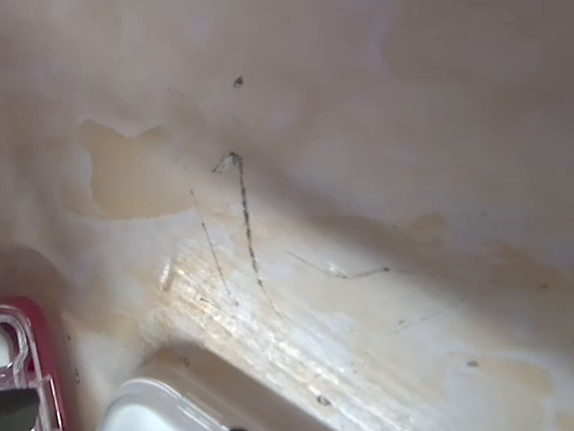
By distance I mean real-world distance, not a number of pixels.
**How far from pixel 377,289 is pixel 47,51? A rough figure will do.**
12 cm

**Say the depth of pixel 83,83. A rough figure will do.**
15 cm

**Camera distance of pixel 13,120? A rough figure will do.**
16 cm

